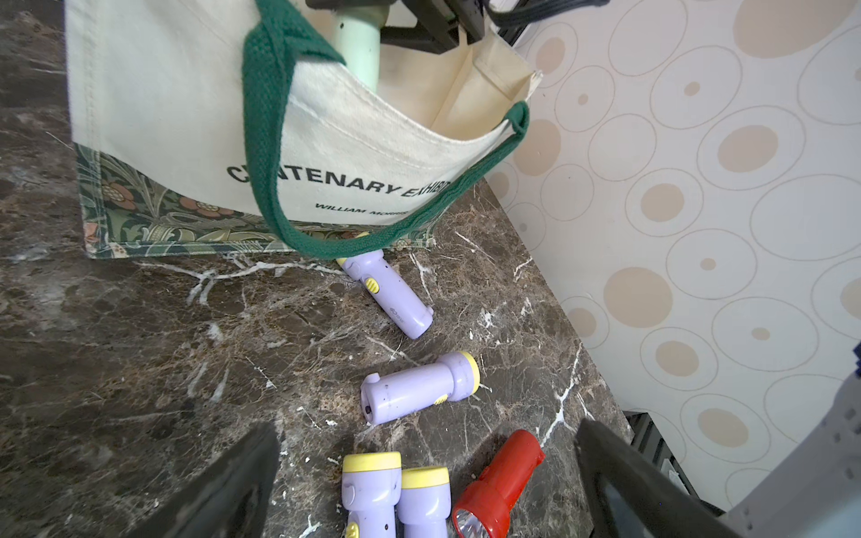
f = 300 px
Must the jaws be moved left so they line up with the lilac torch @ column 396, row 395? Yes.
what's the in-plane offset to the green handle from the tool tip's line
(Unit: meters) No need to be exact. Go 0.05 m to the left and 0.11 m up.
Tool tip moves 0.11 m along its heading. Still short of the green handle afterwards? No.
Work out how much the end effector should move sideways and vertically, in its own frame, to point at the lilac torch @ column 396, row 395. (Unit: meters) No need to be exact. The alignment correction needed for the lilac torch @ column 396, row 395 in the tool frame is 0.03 m to the left and 0.12 m down.
